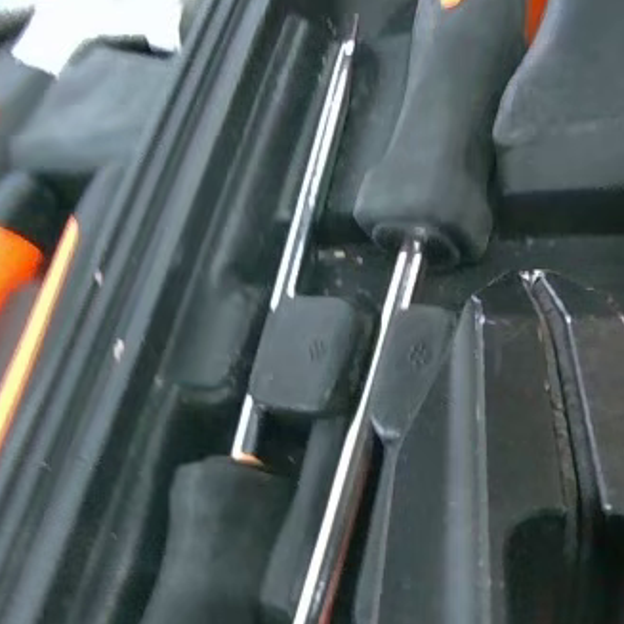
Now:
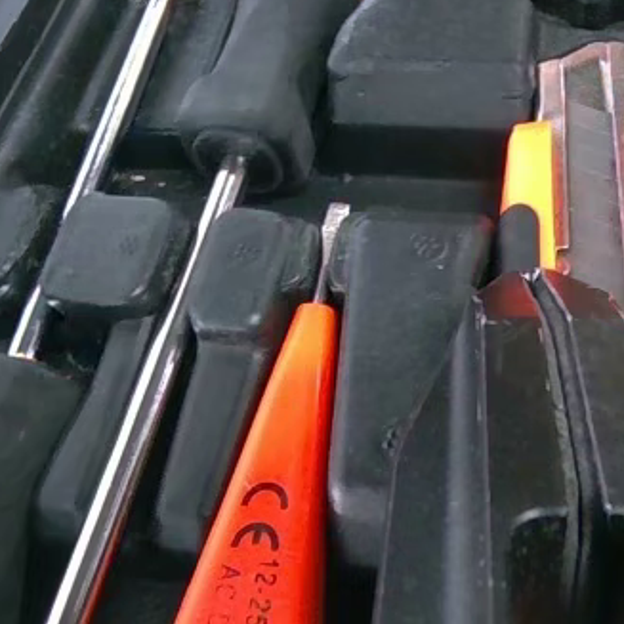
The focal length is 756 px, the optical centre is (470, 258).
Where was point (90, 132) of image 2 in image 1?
[289, 224]
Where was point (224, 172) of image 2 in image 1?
[402, 260]
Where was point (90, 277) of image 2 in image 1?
[287, 383]
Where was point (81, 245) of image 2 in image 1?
[278, 351]
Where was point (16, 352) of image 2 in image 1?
[238, 451]
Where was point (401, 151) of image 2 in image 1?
[576, 217]
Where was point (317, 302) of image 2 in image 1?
hidden
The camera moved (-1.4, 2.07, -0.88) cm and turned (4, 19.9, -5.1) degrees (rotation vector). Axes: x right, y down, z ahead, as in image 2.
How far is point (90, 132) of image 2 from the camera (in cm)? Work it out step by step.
Match in image 1: (289, 224)
Lens distortion: small
With the camera's turn undone = (289, 224) rotated by (-4, -19.9, 5.1) degrees = (-25, 244)
Parallax in x = -25 - 90 = -115 px
Pixels from centre = -25 - 470 = -495 px
Depth = (focal length × move right - pixels from centre × move ahead) / parallax = (756 × (-1.4) - (-495) × (-0.88)) / (-115) = (-1058.4 - 435.6) / (-115) = -1494 / (-115) = 13.0 cm
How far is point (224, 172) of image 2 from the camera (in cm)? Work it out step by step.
Match in image 1: (402, 260)
Lens distortion: small
With the camera's turn undone = (402, 260) rotated by (-4, -19.9, 5.1) degrees = (114, 297)
Parallax in y = 297 - 172 = 125 px
Pixels from centre = 297 - 258 = 39 px
Depth = (focal length × move down - pixels from centre × move ahead) / parallax = (756 × 2.07 - 39 × (-0.88)) / 125 = (1564.92 - (-34.32)) / 125 = 1599.24 / 125 = 12.8 cm
